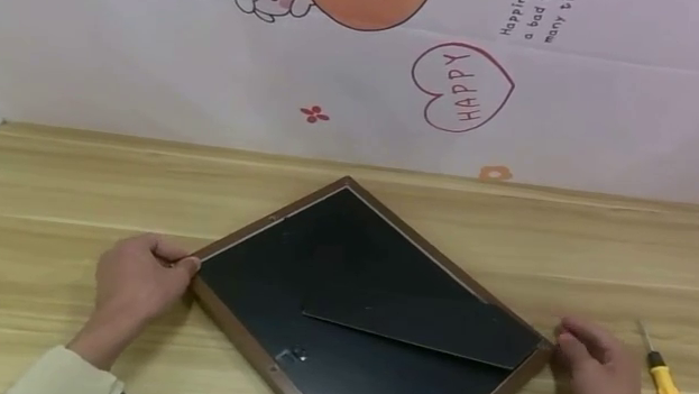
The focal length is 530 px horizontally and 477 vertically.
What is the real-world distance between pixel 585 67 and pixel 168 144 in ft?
1.66

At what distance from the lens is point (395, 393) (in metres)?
0.48

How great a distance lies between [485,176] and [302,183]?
245 millimetres

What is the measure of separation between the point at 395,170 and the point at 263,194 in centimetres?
17.7

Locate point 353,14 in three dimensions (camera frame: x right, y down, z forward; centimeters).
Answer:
(0.4, -19.0, 50.8)

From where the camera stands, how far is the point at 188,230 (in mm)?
577

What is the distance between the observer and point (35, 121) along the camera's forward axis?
0.70 m

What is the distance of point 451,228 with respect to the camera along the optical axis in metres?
0.62

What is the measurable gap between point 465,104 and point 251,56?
0.24 m

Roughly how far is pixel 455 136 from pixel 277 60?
0.23 metres

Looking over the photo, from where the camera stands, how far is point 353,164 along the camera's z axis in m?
0.70

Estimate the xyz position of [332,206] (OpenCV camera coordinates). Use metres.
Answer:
(-0.019, 0.013, 0.625)

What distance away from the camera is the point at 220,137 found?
68.8 centimetres

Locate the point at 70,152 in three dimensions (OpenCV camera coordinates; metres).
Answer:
(-0.342, -0.060, 0.676)

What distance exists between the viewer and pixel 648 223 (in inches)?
26.73

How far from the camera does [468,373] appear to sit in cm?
50.1

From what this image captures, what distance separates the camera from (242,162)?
2.239 ft
